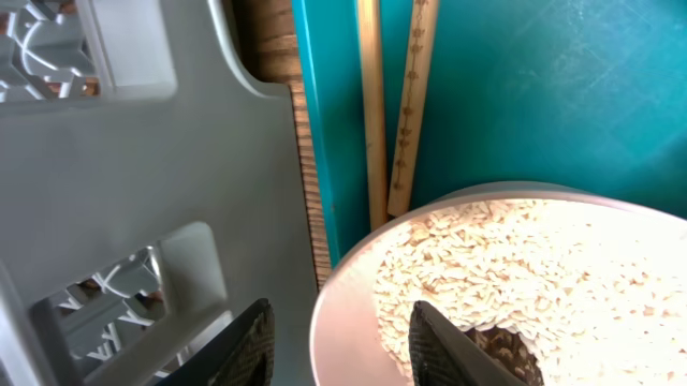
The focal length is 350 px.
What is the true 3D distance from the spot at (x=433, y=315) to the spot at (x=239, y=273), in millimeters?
64

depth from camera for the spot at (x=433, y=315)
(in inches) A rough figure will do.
3

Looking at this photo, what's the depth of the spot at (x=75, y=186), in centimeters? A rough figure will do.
7

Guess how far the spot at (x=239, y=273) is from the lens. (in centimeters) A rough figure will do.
11

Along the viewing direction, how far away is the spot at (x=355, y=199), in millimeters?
132

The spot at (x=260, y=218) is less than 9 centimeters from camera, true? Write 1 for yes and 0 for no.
0

